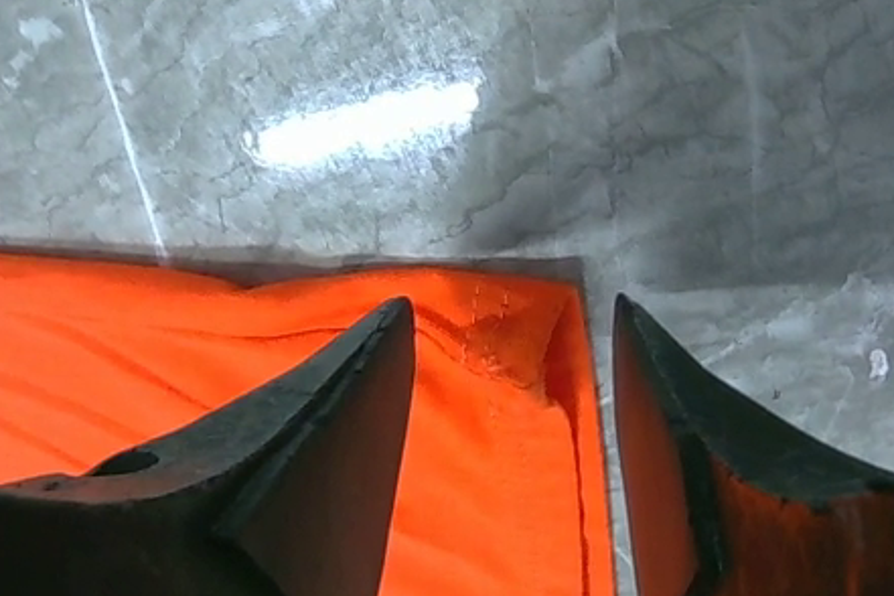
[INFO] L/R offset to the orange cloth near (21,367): 13.2 cm to the left
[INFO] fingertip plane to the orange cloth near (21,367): 2.0 cm
